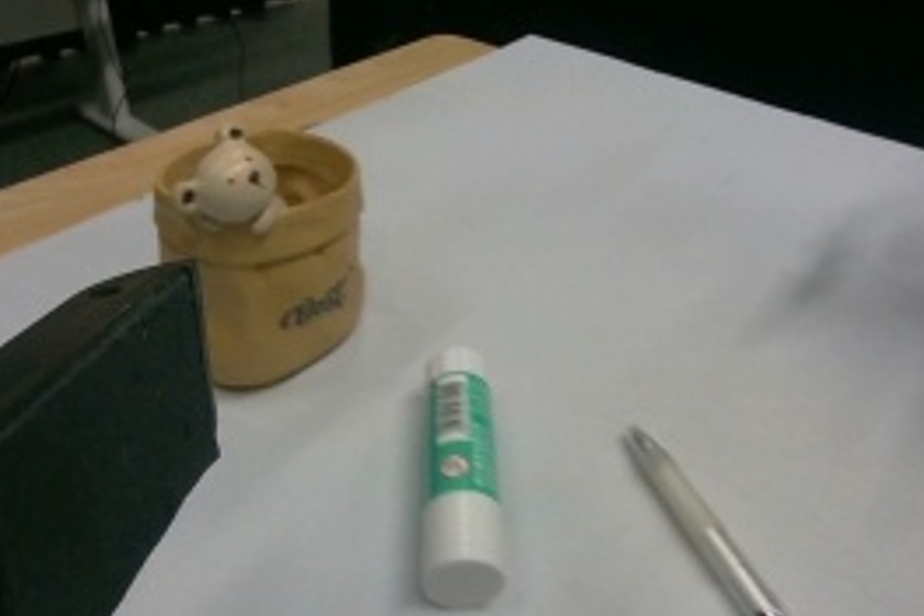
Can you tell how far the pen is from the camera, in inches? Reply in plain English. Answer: 9.3 inches from the camera.
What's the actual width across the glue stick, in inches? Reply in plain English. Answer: Looks like 0.9 inches.
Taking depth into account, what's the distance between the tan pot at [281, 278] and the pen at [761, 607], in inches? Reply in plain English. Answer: Just about 7.8 inches.
